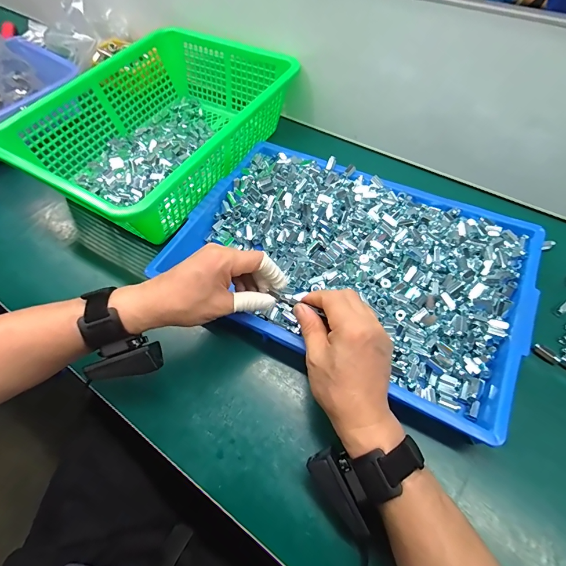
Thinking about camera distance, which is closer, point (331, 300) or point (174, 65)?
point (331, 300)

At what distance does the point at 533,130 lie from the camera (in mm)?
458

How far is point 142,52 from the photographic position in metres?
0.62

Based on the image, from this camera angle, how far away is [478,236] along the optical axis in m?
0.44

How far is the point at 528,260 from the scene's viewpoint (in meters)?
0.42

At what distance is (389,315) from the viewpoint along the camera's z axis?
41.1 centimetres

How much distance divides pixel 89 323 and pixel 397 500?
297 mm

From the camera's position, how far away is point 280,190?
0.49 meters

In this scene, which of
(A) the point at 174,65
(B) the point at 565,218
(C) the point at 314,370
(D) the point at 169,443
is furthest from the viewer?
(A) the point at 174,65

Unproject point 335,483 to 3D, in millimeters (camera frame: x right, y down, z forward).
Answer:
(47, 178, 307)

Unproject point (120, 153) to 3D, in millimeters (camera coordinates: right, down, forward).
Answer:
(-282, -226, 603)

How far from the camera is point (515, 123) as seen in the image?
46.7cm

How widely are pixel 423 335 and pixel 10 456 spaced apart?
126.0 centimetres

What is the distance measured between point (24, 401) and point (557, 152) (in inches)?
55.76

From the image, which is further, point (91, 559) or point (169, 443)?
point (91, 559)

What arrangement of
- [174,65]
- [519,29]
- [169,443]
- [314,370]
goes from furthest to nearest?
[174,65] → [519,29] → [169,443] → [314,370]

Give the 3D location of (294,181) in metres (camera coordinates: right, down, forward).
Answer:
(0.017, -0.144, 0.494)

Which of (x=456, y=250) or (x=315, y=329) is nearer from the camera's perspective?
(x=315, y=329)

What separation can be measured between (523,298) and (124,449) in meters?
0.54

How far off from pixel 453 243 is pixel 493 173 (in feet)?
0.57

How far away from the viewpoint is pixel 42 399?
3.590 feet

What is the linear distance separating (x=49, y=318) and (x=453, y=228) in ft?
1.52

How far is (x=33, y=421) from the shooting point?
1080mm
